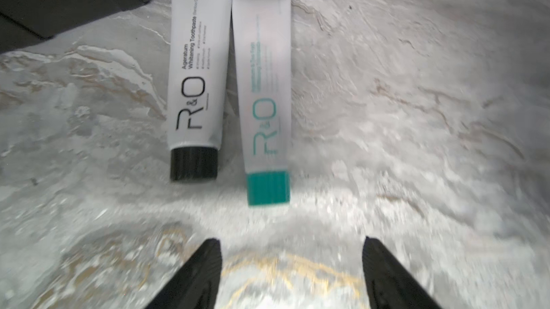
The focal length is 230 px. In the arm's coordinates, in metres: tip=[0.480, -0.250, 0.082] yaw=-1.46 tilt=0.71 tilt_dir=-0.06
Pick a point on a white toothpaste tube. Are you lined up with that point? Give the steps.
White toothpaste tube: pixel (261, 7)
Going straight down, the gripper lands at: (282, 227)
Offset right in the picture ~ -0.020 m
Offset up in the picture ~ 0.159 m
Picture right, in the arm's axes = (cos(yaw), sin(yaw)) = (cos(-1.46), sin(-1.46)) = (0.111, -0.994)
Picture up, in the arm's axes = (-sin(yaw), cos(yaw)) = (0.994, 0.111)
Move = offset right * picture right + offset up * picture up = -0.020 * (0.111, -0.994) + 0.159 * (0.994, 0.111) = (0.156, 0.038) m
Goal = tip + move = (0.480, -0.250) + (0.156, 0.038) = (0.636, -0.212) m
Length of the move = sqrt(0.156**2 + 0.038**2) = 0.161 m
Lined up (within 0.02 m)? 0.161 >= 0.02, so no
